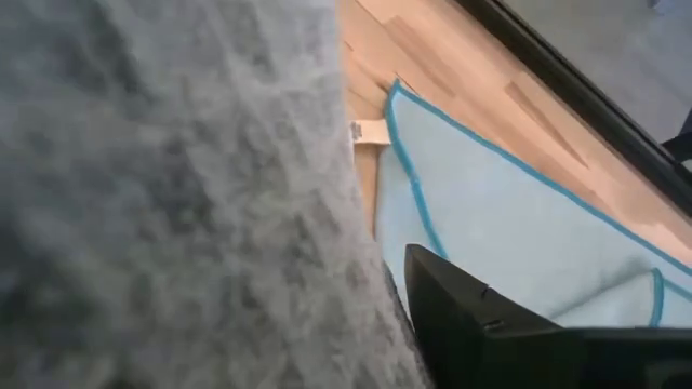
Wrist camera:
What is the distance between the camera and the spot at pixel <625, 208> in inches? Maybe 12.2 inches.
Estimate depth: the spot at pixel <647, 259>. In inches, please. 11.5 inches from the camera.
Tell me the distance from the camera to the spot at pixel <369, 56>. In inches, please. The spot at pixel <369, 56> sits about 11.6 inches away.
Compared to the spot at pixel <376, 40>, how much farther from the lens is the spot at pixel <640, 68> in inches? 63.1 inches.
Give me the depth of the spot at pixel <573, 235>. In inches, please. I'd estimate 11.1 inches.
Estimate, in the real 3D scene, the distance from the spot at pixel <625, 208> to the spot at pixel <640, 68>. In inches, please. The distance is about 87.0 inches.
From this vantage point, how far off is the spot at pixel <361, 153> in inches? Looks like 10.1 inches.
